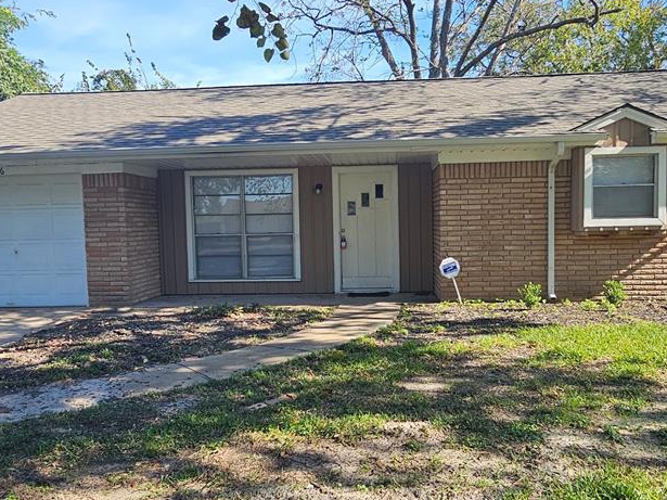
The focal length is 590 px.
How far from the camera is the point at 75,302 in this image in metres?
9.37

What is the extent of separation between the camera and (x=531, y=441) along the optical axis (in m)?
3.42

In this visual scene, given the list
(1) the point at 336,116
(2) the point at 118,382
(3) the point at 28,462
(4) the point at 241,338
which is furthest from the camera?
(1) the point at 336,116

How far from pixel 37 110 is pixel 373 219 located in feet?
22.4

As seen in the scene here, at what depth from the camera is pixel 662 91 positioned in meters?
9.85

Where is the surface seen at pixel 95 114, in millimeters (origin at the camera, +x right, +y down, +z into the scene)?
(-4286, -2448, 10893)

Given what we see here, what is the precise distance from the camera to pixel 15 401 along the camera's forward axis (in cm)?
463

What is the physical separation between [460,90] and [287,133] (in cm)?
385

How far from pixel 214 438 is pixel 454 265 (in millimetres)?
5144

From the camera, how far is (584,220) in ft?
26.9

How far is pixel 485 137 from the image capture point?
8.00 m

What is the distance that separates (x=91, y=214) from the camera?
9.17 metres

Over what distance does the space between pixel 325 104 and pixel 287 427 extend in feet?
25.6

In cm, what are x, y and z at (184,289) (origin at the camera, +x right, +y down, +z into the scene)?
(-260, 69, 1045)

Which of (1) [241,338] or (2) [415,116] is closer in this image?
(1) [241,338]

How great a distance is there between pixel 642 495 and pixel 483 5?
2146 cm

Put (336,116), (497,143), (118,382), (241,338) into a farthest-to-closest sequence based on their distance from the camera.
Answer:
(336,116) → (497,143) → (241,338) → (118,382)

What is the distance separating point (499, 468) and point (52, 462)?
2.48 meters

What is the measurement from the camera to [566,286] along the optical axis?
8596 mm

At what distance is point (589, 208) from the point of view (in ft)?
26.9

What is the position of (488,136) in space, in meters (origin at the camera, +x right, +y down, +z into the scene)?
(2.11, -1.55, 8.02)

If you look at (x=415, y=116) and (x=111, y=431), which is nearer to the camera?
(x=111, y=431)

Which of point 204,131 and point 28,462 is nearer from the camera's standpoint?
point 28,462
